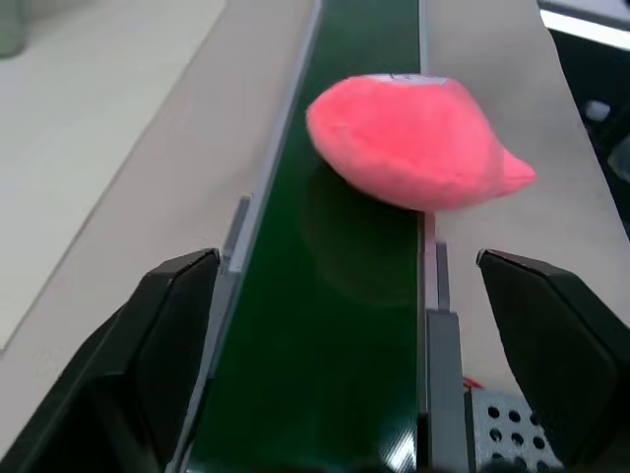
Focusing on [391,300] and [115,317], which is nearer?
[115,317]

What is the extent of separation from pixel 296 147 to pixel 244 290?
0.312ft

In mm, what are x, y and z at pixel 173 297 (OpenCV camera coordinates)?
(-26, 11, 72)

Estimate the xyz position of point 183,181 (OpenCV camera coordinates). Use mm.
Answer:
(-99, -43, 292)

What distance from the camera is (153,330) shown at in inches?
2.51

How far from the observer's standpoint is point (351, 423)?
14.0 centimetres

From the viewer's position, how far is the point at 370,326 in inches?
6.36

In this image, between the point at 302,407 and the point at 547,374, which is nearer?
the point at 547,374

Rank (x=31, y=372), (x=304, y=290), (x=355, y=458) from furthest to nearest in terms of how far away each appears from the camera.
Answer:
(x=31, y=372)
(x=304, y=290)
(x=355, y=458)

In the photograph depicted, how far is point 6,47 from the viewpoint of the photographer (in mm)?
358

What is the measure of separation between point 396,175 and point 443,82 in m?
0.05

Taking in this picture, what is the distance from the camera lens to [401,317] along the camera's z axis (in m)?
0.17

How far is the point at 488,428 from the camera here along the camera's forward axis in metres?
0.17

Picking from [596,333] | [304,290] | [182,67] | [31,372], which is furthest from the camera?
[182,67]

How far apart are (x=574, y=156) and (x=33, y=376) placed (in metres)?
0.42

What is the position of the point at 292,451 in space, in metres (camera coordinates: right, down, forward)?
(-0.008, 0.074, 0.133)

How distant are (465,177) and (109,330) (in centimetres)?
13.0

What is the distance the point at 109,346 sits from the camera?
6.1 centimetres

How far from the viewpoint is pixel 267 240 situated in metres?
0.18

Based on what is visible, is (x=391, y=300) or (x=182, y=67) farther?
(x=182, y=67)

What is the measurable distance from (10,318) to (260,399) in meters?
0.18

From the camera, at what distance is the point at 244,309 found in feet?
0.53

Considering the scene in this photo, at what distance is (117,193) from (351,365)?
22.1cm
